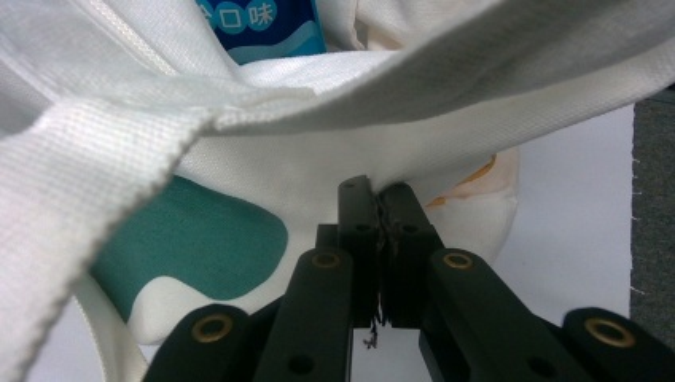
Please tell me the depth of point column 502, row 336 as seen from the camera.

About 54mm

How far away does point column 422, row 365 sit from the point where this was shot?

About 171mm

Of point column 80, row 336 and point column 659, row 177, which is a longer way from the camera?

Point column 659, row 177

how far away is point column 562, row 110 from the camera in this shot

About 92mm

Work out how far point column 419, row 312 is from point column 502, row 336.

About 31mm

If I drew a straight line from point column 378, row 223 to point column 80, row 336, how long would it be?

About 202mm

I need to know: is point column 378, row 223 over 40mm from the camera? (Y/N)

Y

